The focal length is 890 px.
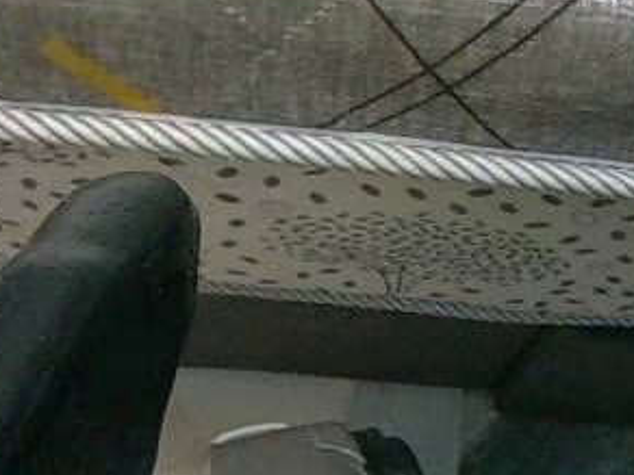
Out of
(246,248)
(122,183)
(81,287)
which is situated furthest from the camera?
(246,248)

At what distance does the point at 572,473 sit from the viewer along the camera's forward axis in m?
0.55

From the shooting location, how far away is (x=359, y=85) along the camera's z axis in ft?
0.71

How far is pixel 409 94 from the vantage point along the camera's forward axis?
21.7cm

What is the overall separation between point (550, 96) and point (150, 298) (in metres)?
0.15

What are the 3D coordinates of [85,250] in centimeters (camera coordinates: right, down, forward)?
(-2.0, 0.1, 7.9)

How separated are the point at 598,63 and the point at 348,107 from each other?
0.06 metres

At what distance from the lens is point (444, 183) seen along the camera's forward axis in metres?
0.24

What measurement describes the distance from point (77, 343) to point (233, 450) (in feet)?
0.65

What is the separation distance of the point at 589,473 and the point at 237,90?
16.39 inches

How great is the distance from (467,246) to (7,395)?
0.22 m

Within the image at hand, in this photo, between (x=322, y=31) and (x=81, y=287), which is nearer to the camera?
(x=81, y=287)

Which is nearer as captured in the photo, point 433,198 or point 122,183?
point 122,183

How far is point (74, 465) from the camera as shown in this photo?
0.07m

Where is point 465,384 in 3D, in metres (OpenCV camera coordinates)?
(0.093, 0.092, 0.550)

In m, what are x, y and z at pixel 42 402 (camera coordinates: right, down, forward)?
(-0.019, 0.011, 0.065)

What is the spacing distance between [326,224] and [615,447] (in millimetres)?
363

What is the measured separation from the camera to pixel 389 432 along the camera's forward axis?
55.2 centimetres

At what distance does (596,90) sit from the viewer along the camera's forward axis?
0.21 metres

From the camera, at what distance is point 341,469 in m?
0.25

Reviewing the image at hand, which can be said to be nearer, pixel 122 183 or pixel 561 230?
pixel 122 183

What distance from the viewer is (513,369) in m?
0.49

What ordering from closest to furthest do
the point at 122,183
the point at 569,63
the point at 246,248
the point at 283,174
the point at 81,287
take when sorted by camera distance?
the point at 81,287 < the point at 122,183 < the point at 569,63 < the point at 283,174 < the point at 246,248
